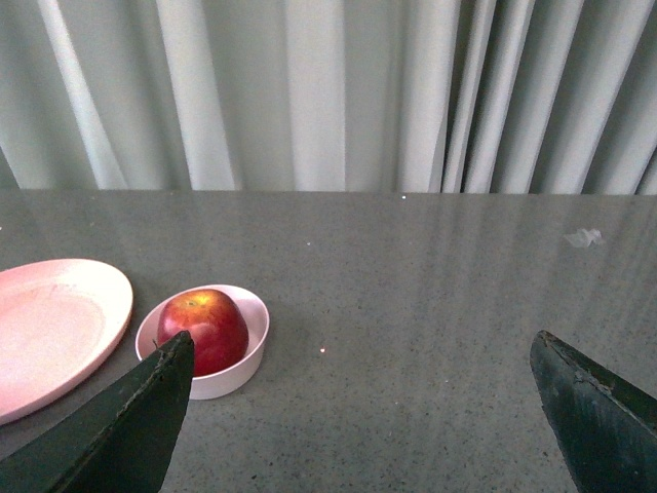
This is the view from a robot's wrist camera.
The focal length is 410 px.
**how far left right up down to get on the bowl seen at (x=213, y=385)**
10.4 cm left, 19.5 cm down

